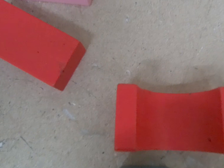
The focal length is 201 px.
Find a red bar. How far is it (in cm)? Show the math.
Position in the image: (24, 41)
Endpoints: (13, 65), (39, 19)
Size in the image = √((39 - 13)² + (65 - 19)²) = 53 px
Real size ≈ 2.9 cm
Depth = focal length × real size / size in the image = 201 × 2.9 / 53 = 11.0 cm
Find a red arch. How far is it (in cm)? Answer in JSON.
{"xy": [178, 118], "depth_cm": 10.4}
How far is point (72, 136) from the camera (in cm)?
12.0
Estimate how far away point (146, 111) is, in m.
0.101
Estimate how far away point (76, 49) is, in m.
0.117
